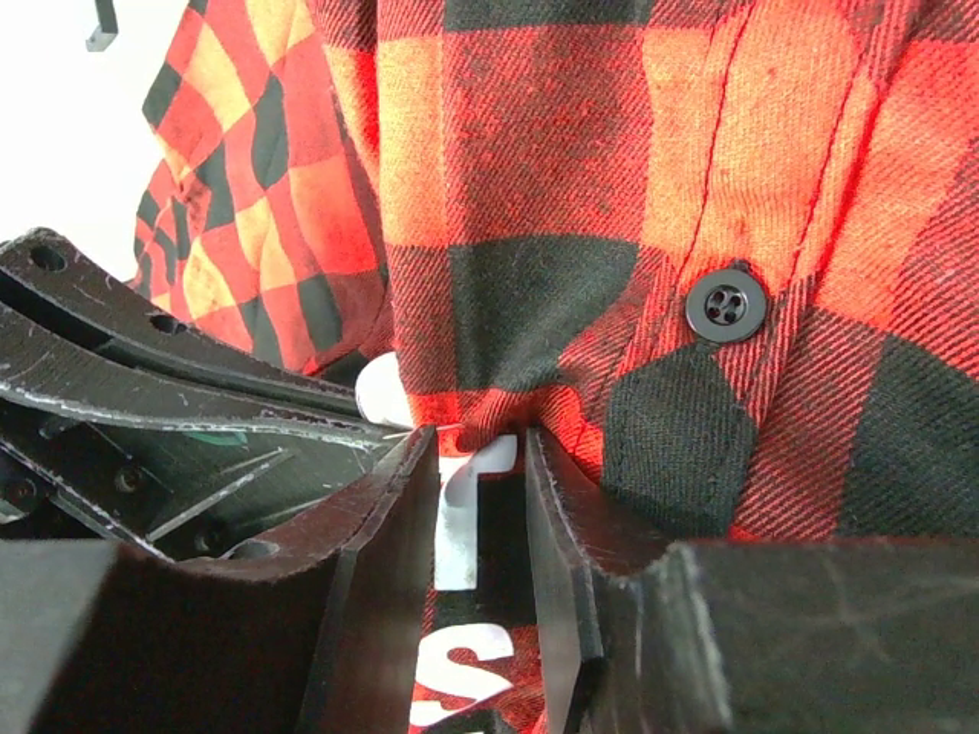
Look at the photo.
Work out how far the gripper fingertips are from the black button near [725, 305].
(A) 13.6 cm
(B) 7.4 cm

(B)

